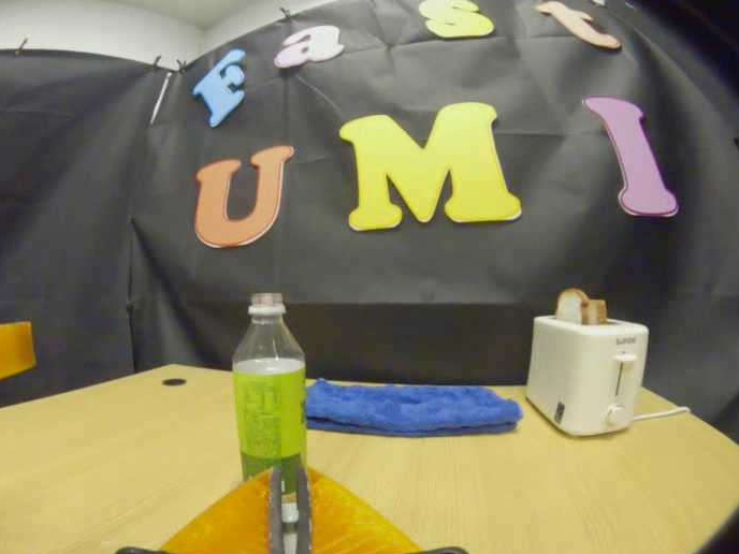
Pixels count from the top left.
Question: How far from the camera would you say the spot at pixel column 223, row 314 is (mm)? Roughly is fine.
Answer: 772 millimetres.

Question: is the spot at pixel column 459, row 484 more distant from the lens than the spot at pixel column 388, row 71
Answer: No.

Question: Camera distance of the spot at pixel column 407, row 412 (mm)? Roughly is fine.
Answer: 457 millimetres.

